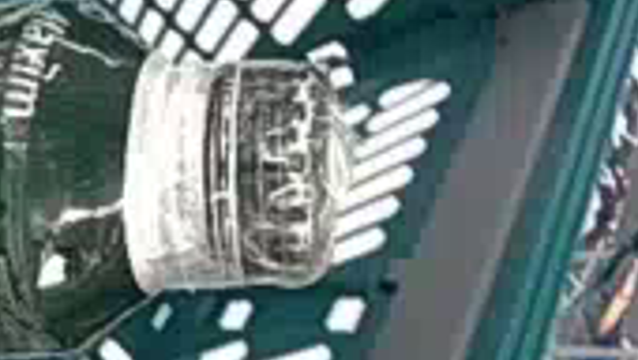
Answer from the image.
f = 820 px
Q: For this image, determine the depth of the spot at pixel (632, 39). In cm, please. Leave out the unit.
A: 26.1
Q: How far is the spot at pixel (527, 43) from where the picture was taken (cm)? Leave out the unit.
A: 27.3
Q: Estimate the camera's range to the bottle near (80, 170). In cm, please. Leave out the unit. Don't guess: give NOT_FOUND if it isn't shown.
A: 13.5
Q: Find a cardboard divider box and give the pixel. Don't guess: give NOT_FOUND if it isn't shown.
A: NOT_FOUND
